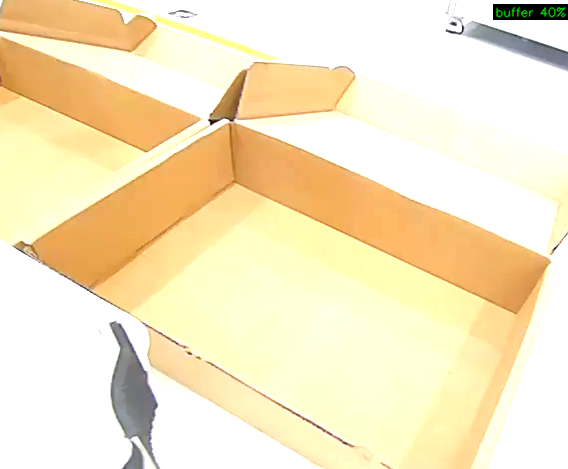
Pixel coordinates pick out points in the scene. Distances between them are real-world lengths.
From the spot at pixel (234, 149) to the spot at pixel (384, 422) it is 0.30 m.
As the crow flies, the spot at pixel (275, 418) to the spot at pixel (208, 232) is 0.22 m.
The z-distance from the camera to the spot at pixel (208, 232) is 0.46 m.
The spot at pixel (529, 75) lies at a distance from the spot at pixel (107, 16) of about 2.21 m.
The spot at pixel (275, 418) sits 0.28 m from the camera.
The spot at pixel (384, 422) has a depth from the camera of 0.31 m.
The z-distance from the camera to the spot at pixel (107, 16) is 0.72 m.
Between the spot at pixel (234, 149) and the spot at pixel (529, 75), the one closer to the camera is the spot at pixel (234, 149).
